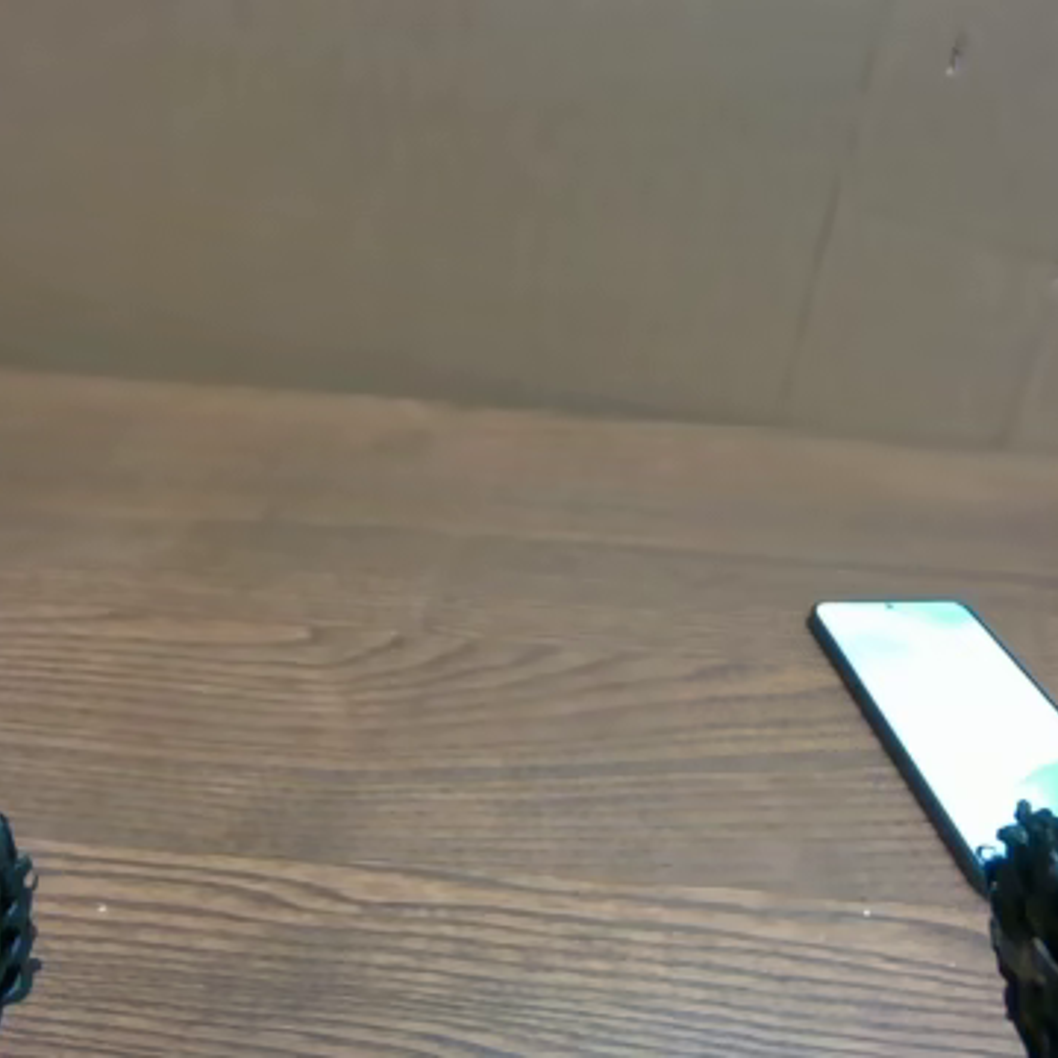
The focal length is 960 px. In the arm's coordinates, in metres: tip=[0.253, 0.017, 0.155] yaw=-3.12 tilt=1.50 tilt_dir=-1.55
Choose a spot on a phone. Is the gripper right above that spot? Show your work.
Phone: at (985, 745)
Spot straight below the gripper: below the image
Error right in the image ~ 0.196 m
Error up in the image ~ 0.200 m
Image right, in the arm's axes = (cos(yaw), sin(yaw)) = (cos(-3.12), sin(-3.12)) = (-1.000, -0.022)
Image up, in the arm's axes = (-sin(yaw), cos(yaw)) = (0.022, -1.000)
Move = error right * image right + error up * image up = 0.196 * (-1.000, -0.022) + 0.200 * (0.022, -1.000) = (-0.192, -0.204) m
Target = tip + move = (0.253, 0.017) + (-0.192, -0.204) = (0.061, -0.187) m
Distance to move = sqrt((-0.192)**2 + (-0.204)**2) = 0.280 m
Lined up (within 0.02 m)? 0.280 >= 0.02, so no
